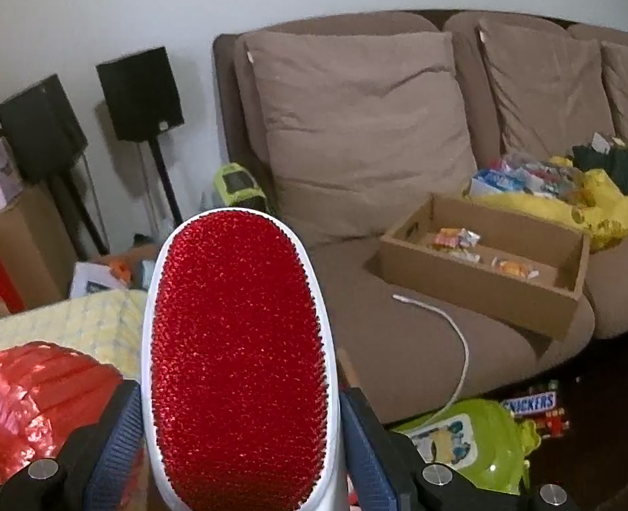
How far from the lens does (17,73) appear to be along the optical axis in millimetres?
908

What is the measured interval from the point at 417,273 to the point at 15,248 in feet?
2.833

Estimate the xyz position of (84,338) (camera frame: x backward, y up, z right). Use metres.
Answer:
(-0.449, -0.101, -0.280)

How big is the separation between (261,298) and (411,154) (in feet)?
2.946

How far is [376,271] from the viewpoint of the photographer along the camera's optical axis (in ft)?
2.714

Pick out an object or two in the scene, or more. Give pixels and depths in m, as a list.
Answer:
- lint brush (237, 373): 0.109 m

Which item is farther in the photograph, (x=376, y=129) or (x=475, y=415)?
(x=376, y=129)

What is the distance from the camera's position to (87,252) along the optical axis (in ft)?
3.846

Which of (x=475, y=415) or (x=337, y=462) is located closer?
(x=337, y=462)

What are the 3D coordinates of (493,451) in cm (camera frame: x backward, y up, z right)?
(-54.1, -28.7, 28.6)

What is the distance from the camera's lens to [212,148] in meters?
1.220

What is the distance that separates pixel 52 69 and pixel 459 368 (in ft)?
4.148

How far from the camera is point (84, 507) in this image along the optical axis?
0.194 ft

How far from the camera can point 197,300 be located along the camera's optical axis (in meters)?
0.121

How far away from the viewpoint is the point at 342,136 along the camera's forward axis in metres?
0.918

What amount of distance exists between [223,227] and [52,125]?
2.974 ft

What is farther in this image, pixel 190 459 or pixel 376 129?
pixel 376 129

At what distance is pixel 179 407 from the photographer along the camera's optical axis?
3.98 inches
